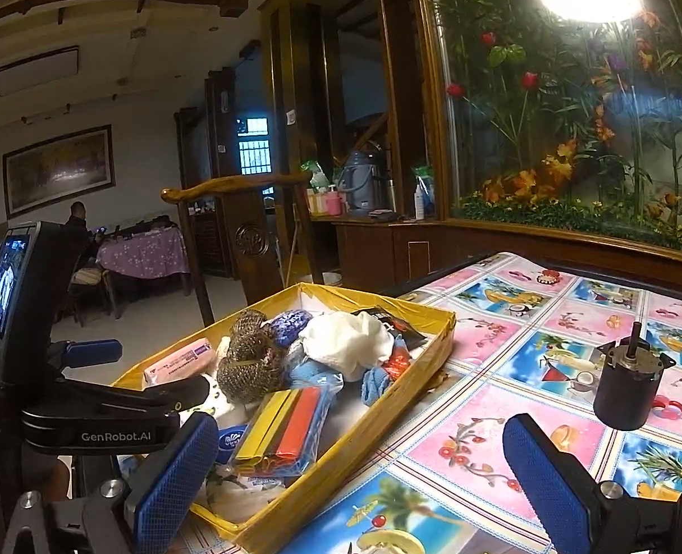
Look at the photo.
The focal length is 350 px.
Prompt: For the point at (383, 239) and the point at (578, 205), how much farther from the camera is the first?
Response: 0.55 m

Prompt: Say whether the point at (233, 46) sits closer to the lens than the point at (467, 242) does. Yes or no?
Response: no

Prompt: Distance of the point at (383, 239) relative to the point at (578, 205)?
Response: 0.94 m

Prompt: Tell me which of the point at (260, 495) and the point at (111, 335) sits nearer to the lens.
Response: the point at (260, 495)

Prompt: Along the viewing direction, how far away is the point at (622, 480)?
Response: 0.15 m

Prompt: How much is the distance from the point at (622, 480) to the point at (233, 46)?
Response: 4.20 m

